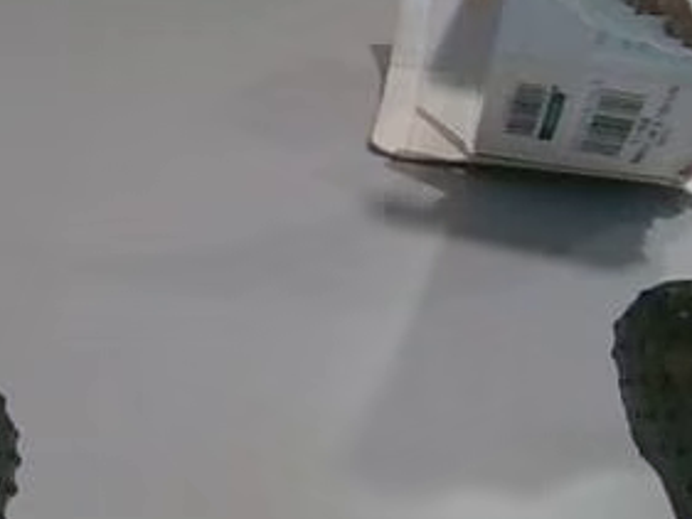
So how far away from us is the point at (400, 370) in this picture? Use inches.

About 9.1 in.

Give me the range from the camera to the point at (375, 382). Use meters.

Roughly 0.226 m.

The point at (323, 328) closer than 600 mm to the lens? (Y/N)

Y

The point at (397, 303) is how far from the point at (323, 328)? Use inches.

Close to 0.9 in.

